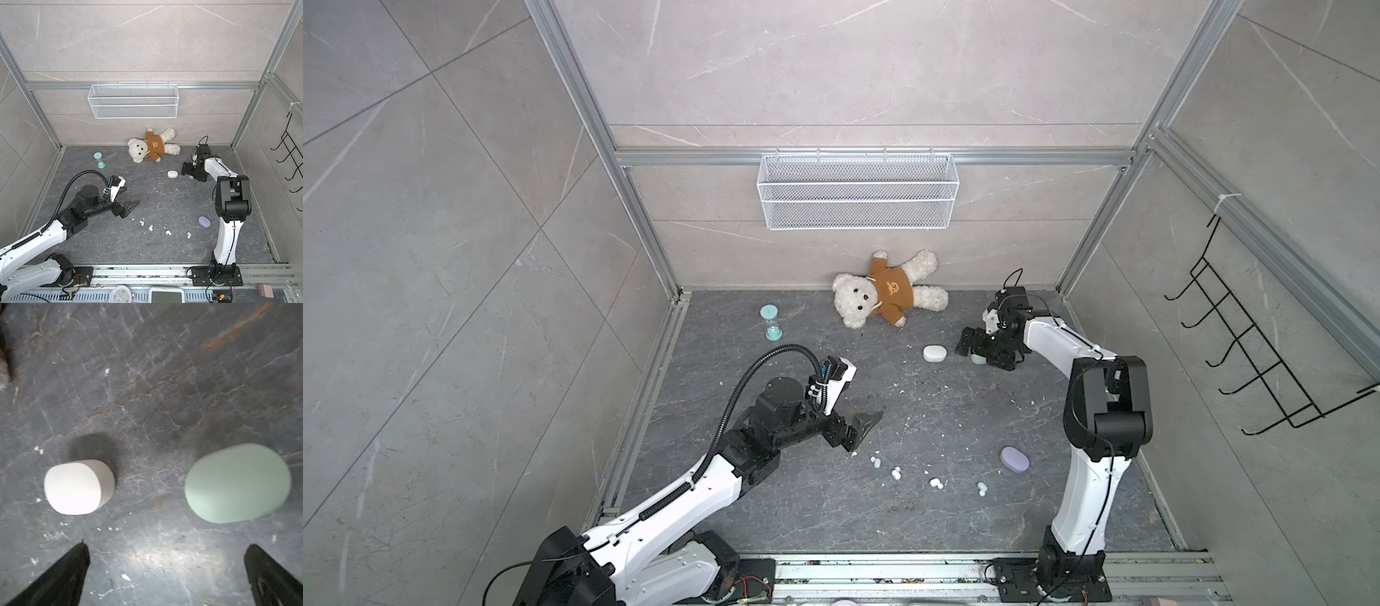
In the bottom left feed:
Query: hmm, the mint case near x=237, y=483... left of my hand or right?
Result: right
